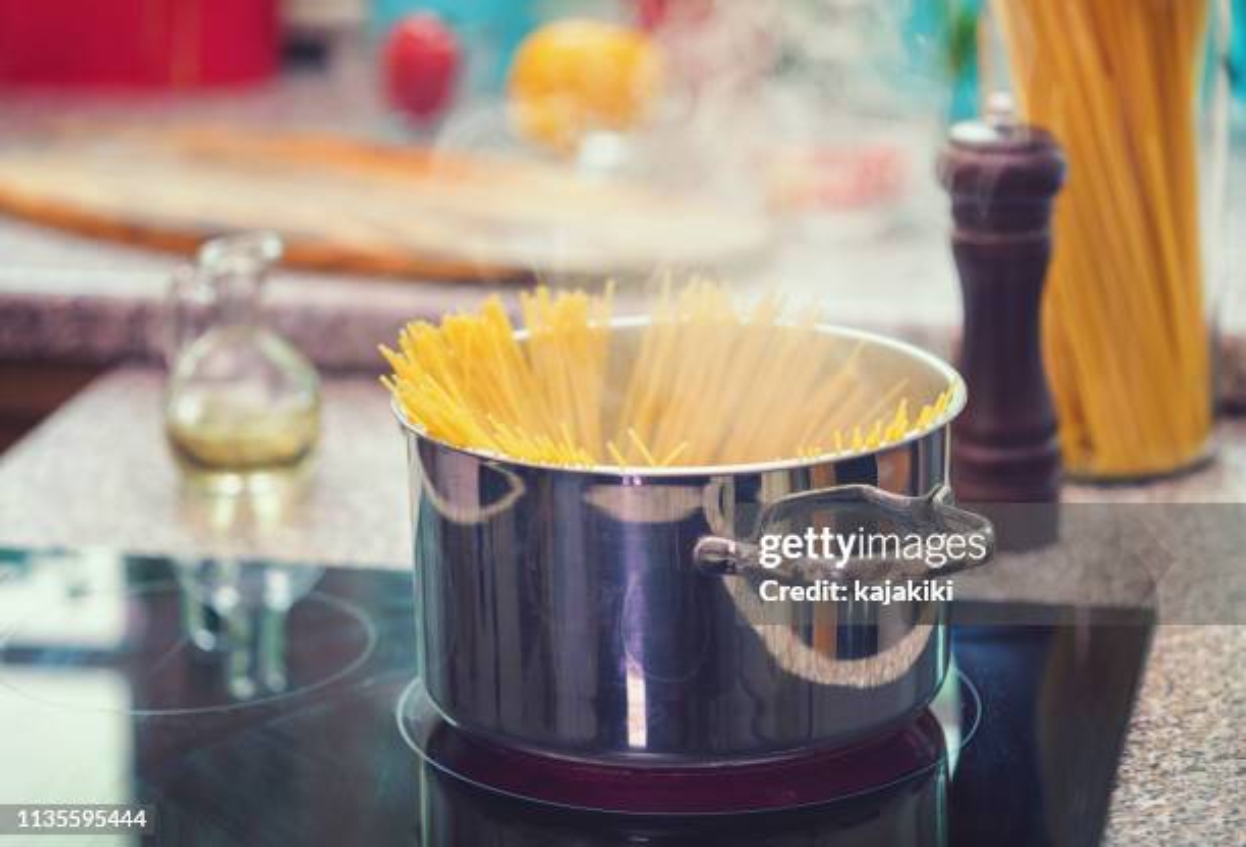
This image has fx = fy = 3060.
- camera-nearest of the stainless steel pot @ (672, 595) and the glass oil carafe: The stainless steel pot
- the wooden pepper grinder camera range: 1.40 m
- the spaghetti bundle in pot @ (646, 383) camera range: 1.28 m
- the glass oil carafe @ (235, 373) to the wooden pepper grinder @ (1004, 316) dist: 0.39 m
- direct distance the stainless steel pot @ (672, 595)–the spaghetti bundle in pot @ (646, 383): 0.18 m
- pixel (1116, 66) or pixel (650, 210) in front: Pixel (1116, 66)
